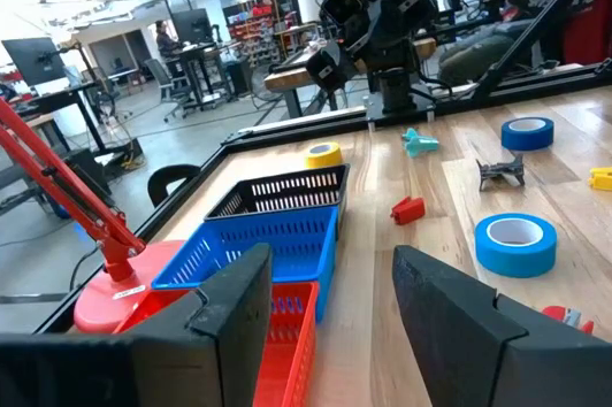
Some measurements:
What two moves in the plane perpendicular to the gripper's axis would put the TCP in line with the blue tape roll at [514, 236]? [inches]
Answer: It's 7.0in right and 3.3in down in the gripper's frame.
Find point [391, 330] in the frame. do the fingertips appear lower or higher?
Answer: The fingertips are higher in the frame.
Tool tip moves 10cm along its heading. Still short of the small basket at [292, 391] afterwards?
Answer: no
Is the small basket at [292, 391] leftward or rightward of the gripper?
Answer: Left for the small basket at [292, 391].
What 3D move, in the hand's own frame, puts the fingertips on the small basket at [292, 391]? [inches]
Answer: The hand-frame displacement from the fingertips to the small basket at [292, 391] is 0.6in left, 4.4in down and 2.4in forward.
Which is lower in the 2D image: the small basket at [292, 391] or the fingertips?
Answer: In the 2D image, the small basket at [292, 391] appears lower than the fingertips.
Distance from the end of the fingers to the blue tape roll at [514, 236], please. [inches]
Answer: Estimated at 11.1in.
